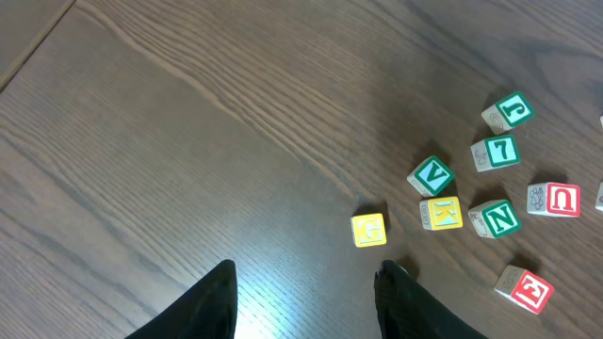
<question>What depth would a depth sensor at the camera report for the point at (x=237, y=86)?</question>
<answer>37cm.</answer>
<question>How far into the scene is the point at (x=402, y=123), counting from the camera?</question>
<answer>34cm.</answer>
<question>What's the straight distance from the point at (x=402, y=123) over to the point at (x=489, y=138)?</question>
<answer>9cm.</answer>
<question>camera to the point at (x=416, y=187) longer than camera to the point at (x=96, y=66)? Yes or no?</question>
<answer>No.</answer>
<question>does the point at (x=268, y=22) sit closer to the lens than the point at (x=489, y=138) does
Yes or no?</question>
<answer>No.</answer>
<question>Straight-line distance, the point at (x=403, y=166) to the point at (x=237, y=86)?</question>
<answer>22cm.</answer>
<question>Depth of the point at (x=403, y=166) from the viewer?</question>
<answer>34cm.</answer>
